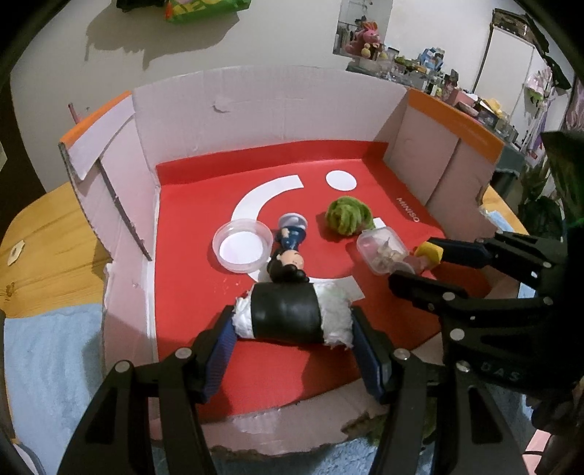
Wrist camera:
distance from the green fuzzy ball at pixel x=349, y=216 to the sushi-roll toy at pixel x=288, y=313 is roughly 89 millimetres
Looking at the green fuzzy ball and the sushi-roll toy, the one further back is the green fuzzy ball.
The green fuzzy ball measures 36 millimetres across.
